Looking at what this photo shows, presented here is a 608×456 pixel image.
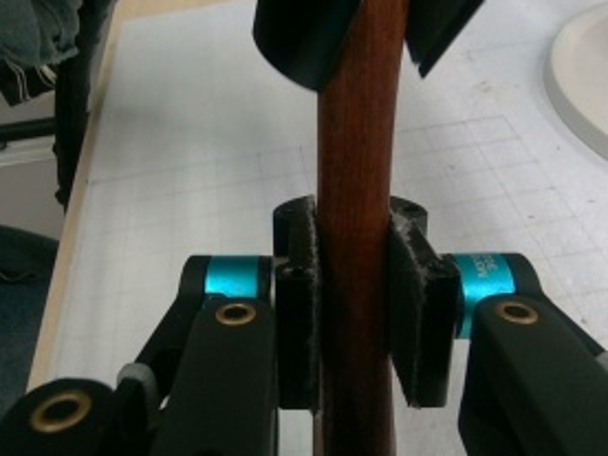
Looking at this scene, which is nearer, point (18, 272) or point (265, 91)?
point (265, 91)

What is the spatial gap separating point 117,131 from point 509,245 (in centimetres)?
23.5

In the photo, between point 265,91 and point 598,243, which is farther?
point 265,91

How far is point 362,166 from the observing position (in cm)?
8.3

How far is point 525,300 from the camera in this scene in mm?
73

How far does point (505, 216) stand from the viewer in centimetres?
22.8

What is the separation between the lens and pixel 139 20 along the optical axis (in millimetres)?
397

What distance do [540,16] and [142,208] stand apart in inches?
12.16

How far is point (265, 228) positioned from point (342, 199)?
153mm

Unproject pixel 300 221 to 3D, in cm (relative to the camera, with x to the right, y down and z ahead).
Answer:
(-0.1, -0.1, 9.3)

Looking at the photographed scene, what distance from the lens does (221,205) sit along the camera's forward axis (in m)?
0.248

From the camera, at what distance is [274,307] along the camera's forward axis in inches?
3.01

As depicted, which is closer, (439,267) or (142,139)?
(439,267)

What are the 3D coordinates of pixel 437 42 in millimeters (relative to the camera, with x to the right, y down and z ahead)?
(23, -32, 82)

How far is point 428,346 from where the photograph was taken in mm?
78

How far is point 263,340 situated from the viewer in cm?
6.3

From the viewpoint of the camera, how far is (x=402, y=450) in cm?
16.6

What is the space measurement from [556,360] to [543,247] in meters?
0.171

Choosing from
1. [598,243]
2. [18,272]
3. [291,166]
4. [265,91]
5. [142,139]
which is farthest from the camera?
[18,272]

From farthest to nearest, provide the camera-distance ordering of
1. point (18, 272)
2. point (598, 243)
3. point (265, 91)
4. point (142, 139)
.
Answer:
point (18, 272)
point (265, 91)
point (142, 139)
point (598, 243)

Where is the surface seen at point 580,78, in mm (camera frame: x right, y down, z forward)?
(159, -86, 275)

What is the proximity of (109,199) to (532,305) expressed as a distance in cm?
23.5

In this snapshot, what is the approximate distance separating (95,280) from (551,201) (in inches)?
8.69
